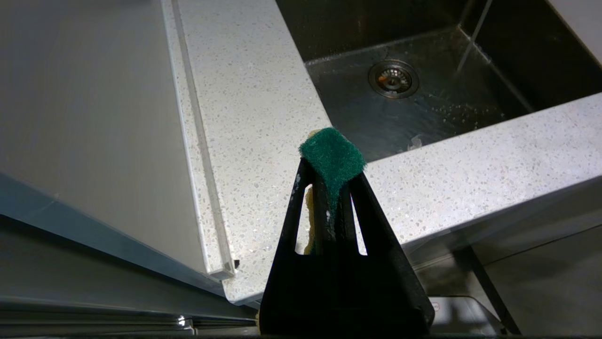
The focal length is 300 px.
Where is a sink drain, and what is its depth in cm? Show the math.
Position in the image: (393, 76)
Edges: (368, 79), (417, 79)
Size in pixels = 417 - 368 = 49 px
Real size ~ 11.7 cm
Distance = focal length * real size / size in pixels = 300 * 11.7 / 49 = 71.6 cm
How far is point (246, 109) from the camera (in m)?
0.380
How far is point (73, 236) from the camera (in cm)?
12.5
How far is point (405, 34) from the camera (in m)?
0.764
